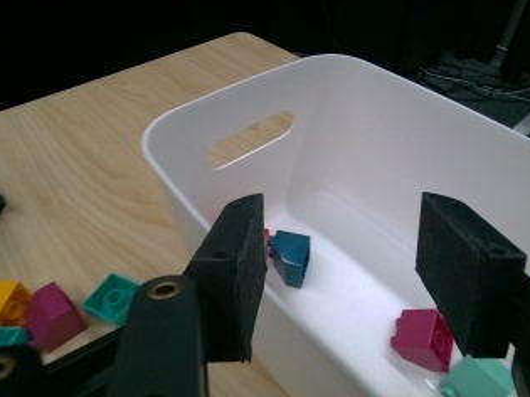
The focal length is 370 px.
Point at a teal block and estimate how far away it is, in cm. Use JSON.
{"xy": [108, 301], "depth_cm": 27.3}
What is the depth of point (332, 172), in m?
0.35
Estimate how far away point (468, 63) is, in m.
2.13
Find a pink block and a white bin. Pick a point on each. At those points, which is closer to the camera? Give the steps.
Pink block: pixel (54, 318), depth ≈ 25.1 cm
White bin: pixel (381, 143), depth ≈ 30.6 cm
Comparison: 25.1 < 30.6
Answer: pink block
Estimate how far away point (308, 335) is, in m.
0.13
